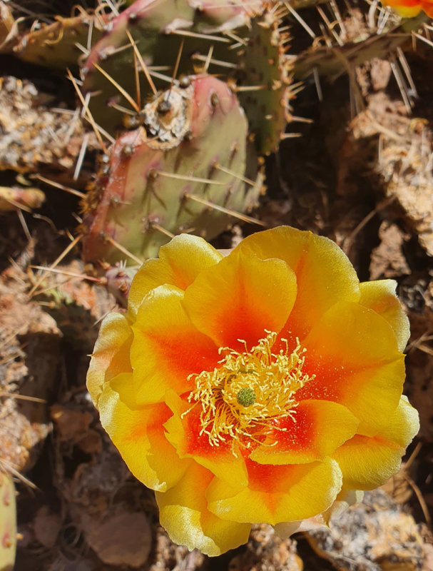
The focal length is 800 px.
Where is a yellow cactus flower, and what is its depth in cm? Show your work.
Location: (255, 386)
Opposite edges: (104, 426), (406, 340)
Apparent size = √((406 − 104)² + (426 − 340)²) = 314 px
Physical size ≈ 7.4 cm
Depth = focal length × physical size / apparent size = 800 × 7.4 / 314 = 18.9 cm
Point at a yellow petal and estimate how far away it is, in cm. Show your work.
Location: (277, 492)
Opposite edges: (209, 505), (340, 482)
Apparent size = √((340 − 209)² + (505 − 482)²) = 133 px
Physical size ≈ 3.0 cm
Depth = focal length × physical size / apparent size = 800 × 3.0 / 133 = 18.0 cm
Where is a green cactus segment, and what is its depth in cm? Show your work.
Location: (171, 174)
Opposite edges: (93, 260), (237, 100)
Apparent size = √((237 − 93)² + (260 − 100)²) = 215 px
Physical size ≈ 6.0 cm
Depth = focal length × physical size / apparent size = 800 × 6.0 / 215 = 22.3 cm
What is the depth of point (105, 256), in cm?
22.1
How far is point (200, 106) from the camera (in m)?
0.218
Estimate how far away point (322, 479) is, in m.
0.180
